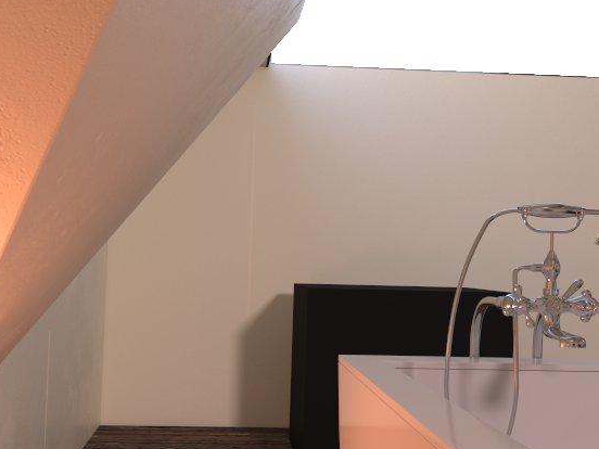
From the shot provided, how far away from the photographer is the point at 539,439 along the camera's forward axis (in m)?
2.16

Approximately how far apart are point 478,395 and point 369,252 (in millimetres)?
2950

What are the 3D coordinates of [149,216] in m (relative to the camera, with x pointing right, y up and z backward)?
(-0.79, 0.04, -5.03)

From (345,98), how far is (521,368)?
313 cm

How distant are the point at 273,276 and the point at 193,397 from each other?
0.76 metres

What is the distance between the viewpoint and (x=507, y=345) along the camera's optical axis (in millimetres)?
4021

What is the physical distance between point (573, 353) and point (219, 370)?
6.24 feet

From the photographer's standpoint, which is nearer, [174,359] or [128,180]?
[128,180]

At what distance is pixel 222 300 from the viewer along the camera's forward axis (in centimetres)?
504

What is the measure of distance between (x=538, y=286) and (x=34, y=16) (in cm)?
442

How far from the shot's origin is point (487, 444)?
1191 mm

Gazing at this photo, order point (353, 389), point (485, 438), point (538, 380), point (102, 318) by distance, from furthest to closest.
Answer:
1. point (102, 318)
2. point (538, 380)
3. point (353, 389)
4. point (485, 438)

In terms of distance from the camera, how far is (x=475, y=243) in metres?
2.04

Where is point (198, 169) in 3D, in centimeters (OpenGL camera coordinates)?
(-53, 29, -506)

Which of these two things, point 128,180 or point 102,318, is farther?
point 102,318

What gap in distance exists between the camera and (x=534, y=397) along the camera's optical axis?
2.18 metres

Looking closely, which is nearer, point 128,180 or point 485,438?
point 485,438

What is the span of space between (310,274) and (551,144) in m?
1.49

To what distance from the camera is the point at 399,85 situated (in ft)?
17.0

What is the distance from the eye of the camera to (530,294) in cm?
517

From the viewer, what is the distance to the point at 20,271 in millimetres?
1797

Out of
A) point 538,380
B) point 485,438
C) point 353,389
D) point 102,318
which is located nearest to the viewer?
point 485,438

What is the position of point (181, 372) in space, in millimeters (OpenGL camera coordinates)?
(-615, -775, -5020)
